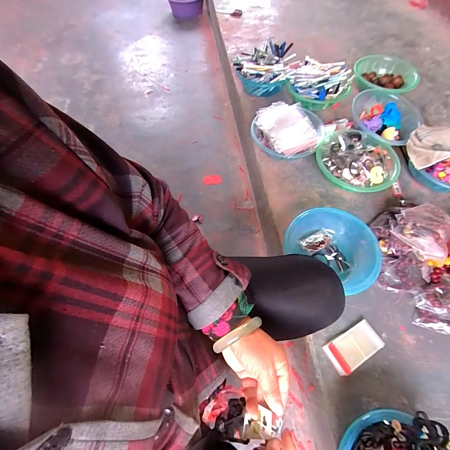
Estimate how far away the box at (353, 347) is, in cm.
54.3
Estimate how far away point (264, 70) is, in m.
0.896
